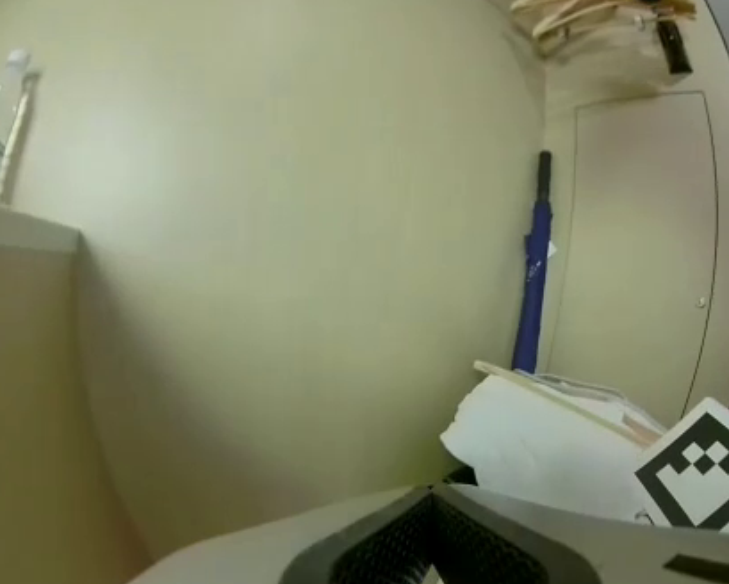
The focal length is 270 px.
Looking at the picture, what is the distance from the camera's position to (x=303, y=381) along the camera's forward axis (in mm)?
390

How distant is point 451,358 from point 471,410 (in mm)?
136

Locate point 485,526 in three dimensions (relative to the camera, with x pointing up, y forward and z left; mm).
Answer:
(-68, 54, -32)

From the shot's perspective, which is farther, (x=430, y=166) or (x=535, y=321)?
(x=535, y=321)

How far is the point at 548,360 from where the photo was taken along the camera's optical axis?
0.602m

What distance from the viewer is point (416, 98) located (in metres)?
0.462

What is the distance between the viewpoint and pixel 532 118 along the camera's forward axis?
0.635 m

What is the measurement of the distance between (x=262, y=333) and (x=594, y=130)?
921 millimetres

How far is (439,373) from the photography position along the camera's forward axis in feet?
1.668

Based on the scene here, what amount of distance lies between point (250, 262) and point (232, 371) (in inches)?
5.63

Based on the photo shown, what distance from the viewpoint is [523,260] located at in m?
0.626

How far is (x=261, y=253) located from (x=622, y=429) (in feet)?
1.886

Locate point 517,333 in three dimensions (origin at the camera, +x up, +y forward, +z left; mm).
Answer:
(-98, 609, -390)

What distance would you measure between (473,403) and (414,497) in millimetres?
393

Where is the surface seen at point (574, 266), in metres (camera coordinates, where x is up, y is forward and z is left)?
(0.092, 0.575, -0.536)

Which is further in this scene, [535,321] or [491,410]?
[535,321]

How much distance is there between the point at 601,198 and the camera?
524 millimetres

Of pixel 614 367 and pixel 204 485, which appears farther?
pixel 614 367

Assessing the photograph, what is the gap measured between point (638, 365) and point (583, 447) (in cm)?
36.3

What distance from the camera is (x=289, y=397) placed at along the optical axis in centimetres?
38.0

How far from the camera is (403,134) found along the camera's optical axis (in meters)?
0.454
